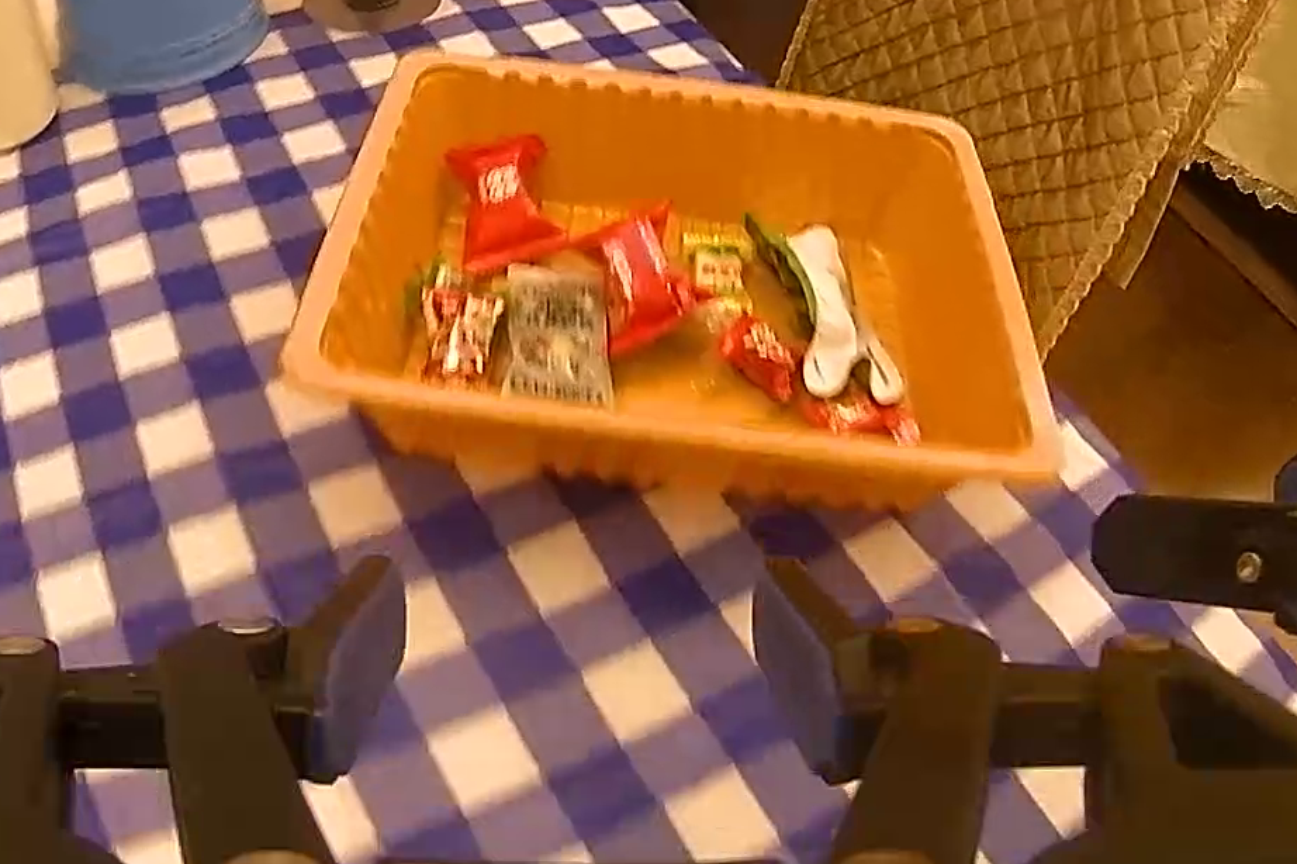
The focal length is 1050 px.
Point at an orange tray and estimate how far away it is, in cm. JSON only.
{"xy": [899, 185], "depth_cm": 48.9}
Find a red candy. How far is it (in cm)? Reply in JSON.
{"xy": [649, 300], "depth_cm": 42.3}
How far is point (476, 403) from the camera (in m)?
0.335
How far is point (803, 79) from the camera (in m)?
1.060
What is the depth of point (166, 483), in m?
0.375
